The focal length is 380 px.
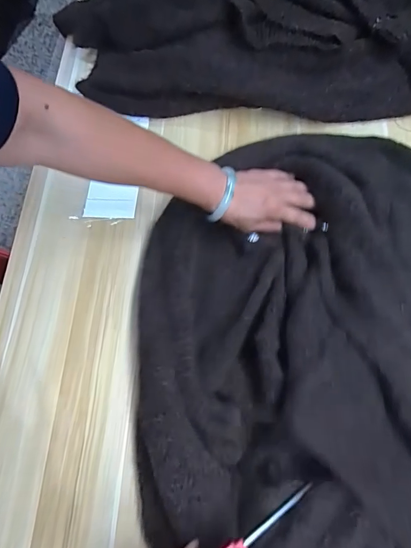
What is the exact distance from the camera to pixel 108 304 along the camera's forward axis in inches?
19.75

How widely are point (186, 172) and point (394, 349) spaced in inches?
11.28

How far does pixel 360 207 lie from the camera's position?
1.414 ft

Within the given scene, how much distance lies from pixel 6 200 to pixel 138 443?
120.4cm

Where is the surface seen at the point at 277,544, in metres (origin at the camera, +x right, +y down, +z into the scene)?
(0.069, 0.249, 0.377)

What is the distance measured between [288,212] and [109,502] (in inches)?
15.20

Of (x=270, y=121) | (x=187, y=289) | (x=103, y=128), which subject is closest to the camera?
(x=103, y=128)

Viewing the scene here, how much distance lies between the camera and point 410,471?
36.4 cm

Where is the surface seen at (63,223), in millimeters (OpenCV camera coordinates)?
(-201, -75, 545)

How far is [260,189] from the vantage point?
45.6 cm

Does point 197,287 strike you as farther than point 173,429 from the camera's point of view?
Yes

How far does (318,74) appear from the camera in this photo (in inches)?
20.58

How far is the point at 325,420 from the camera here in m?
0.384

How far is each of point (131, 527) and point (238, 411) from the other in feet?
0.533

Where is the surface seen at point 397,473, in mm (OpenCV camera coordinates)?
(181, 185, 365)

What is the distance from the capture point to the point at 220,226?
0.486m

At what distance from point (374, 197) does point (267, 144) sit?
0.562ft

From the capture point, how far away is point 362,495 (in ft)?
1.215

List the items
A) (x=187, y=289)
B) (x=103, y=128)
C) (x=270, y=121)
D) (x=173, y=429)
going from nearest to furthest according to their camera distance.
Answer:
(x=103, y=128), (x=173, y=429), (x=187, y=289), (x=270, y=121)

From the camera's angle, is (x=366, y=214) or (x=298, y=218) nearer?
(x=366, y=214)

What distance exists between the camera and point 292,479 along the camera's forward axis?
407mm

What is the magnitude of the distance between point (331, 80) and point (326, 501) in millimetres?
529
